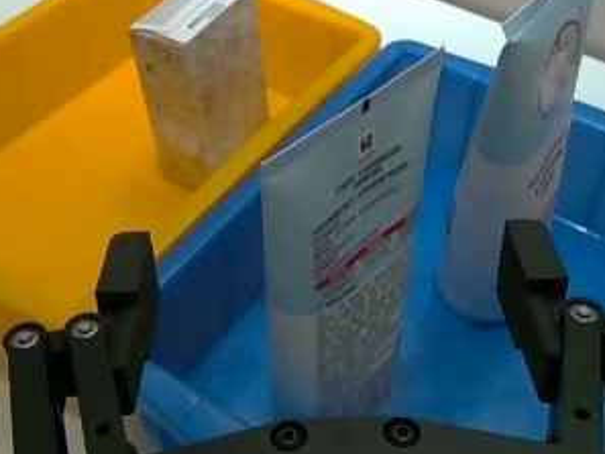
Where in the image do you see a white tube, and how far from the camera (in centimetres)?
(345, 241), 24.2 cm
Could you check which is nearer to the camera, the pale blue tube at (528, 117) or pixel (422, 251)?
pale blue tube at (528, 117)
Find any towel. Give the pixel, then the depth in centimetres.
not in the image
Which one's further back, pixel (210, 286) or pixel (308, 326)?
pixel (210, 286)
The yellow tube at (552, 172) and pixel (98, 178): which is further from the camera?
yellow tube not found
